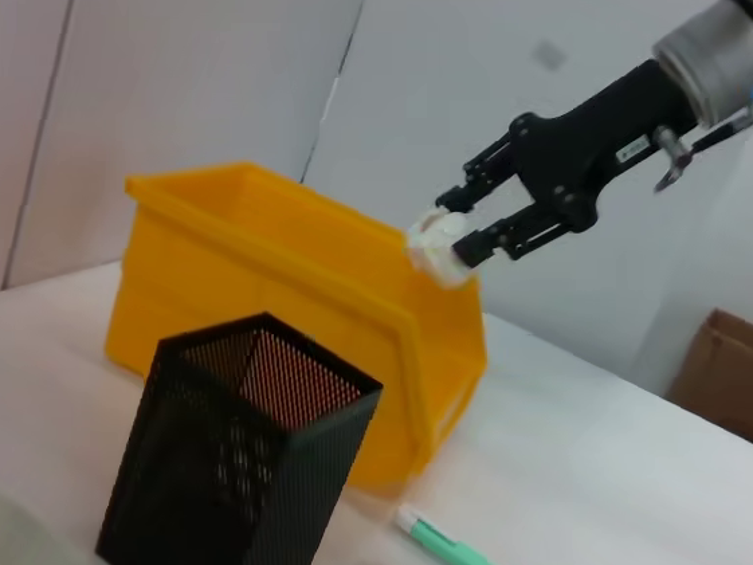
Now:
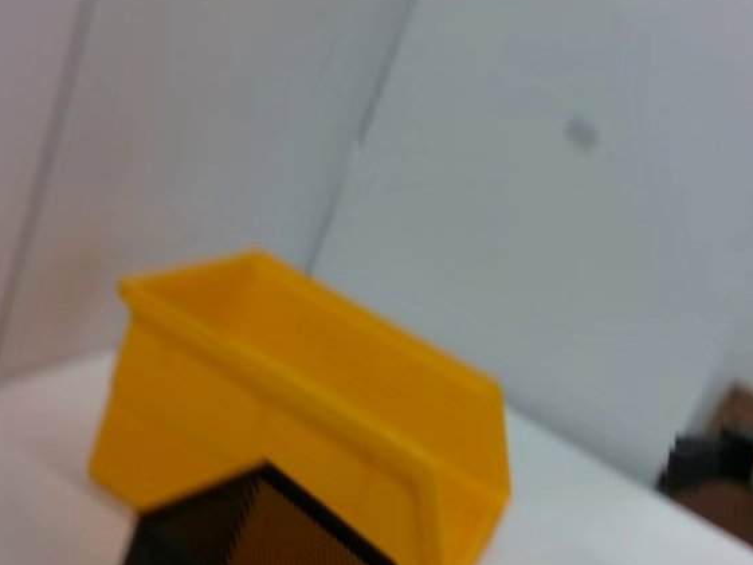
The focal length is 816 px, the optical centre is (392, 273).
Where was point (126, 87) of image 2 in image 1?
[117, 3]
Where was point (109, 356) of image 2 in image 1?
[116, 263]
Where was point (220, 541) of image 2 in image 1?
[230, 380]
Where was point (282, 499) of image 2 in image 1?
[281, 342]
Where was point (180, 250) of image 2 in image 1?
[174, 166]
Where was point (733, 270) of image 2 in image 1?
[693, 171]
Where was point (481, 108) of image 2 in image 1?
[452, 28]
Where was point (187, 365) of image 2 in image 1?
[190, 247]
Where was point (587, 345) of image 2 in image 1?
[560, 250]
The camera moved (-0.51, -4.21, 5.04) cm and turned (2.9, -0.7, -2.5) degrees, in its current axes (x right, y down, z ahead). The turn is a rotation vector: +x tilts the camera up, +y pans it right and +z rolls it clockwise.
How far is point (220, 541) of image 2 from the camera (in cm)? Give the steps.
In image 1: (230, 380)
Lens distortion: small
Without the rotation = (230, 380) rotated by (-2.9, 0.7, 2.5) degrees = (234, 415)
Shift in y = 415 - 541 = -126 px
Pixels from centre = 415 - 273 = 142 px
Depth = (focal length * move down - pixels from centre * move ahead) / shift = (816 * (-4.21) - 142 * 5.04) / (-126) = (-3435.36 - 715.68) / (-126) = -4151.04 / (-126) = 32.9 cm
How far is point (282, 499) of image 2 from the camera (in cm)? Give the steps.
In image 1: (281, 342)
Lens distortion: small
Without the rotation = (281, 342) rotated by (-2.9, 0.7, 2.5) degrees = (287, 379)
Shift in y = 379 - 499 = -120 px
Pixels from centre = 379 - 273 = 106 px
Depth = (focal length * move down - pixels from centre * move ahead) / shift = (816 * (-4.21) - 106 * 5.04) / (-120) = (-3435.36 - 534.24) / (-120) = -3969.6 / (-120) = 33.1 cm
